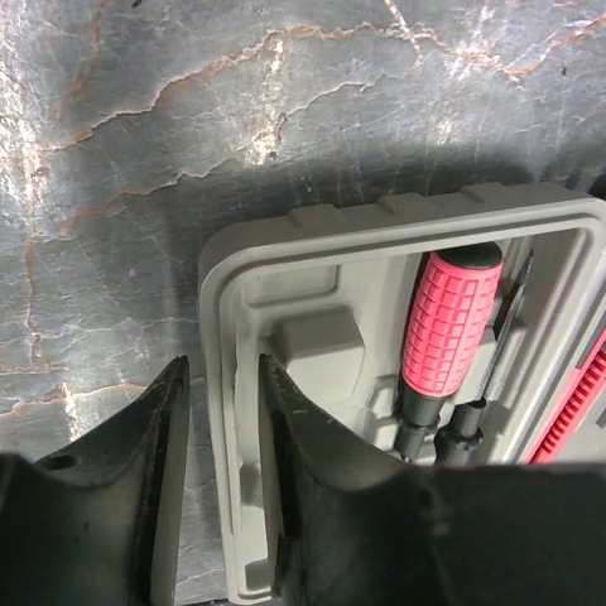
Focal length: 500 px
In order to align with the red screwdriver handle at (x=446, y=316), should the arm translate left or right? right
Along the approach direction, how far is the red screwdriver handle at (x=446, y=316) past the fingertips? around 0.011 m
